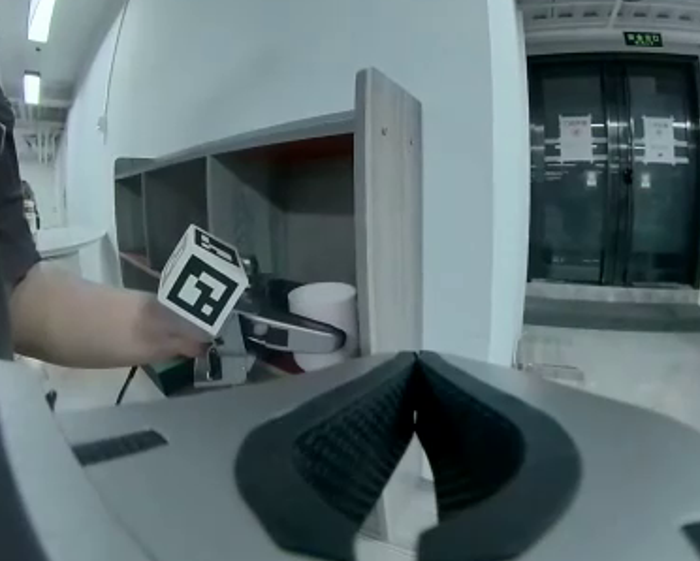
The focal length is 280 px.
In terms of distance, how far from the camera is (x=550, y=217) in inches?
92.25

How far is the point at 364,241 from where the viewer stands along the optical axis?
24.2 cm

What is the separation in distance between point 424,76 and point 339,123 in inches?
6.18

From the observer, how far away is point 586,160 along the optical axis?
6.400ft

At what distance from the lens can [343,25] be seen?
0.33 m

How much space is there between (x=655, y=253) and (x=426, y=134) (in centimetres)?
316.1

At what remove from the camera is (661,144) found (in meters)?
1.43

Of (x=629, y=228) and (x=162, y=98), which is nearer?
(x=162, y=98)

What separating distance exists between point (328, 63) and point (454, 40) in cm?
20.6

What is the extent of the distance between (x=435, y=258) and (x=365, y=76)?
235 mm

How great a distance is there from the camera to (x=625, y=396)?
125.7cm

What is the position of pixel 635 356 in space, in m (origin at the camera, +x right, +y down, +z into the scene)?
(2.092, 0.733, 1.530)

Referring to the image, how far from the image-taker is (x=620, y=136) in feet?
5.46

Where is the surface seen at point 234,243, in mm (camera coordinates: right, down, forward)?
(-171, -49, 417)

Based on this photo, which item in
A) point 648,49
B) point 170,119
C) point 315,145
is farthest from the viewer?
point 648,49

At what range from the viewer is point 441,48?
0.876 ft

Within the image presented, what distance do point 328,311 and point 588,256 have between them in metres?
3.04

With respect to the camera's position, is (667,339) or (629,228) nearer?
(667,339)

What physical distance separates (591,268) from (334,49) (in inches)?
121.41

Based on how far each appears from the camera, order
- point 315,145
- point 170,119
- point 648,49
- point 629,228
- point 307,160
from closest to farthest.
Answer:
1. point 315,145
2. point 307,160
3. point 170,119
4. point 648,49
5. point 629,228

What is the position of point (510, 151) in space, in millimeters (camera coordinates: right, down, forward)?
(264, -208, 385)

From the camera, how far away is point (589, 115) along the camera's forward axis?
177.6 cm
